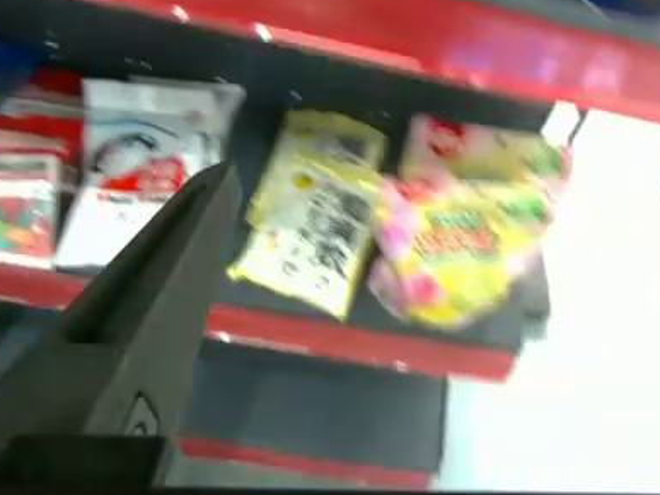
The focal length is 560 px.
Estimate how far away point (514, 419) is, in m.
1.095
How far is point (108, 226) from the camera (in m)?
0.598
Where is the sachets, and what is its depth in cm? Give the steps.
Position in the image: (306, 217)
Endpoints: (254, 206), (368, 249)
Span in the image = √((368 − 254)² + (249 − 206)²) = 122 px
Actual span ≈ 14.2 cm
Depth = focal length × actual span ÷ span in the image = 560 × 14.2 ÷ 122 = 65.2 cm
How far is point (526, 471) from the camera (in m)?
1.050
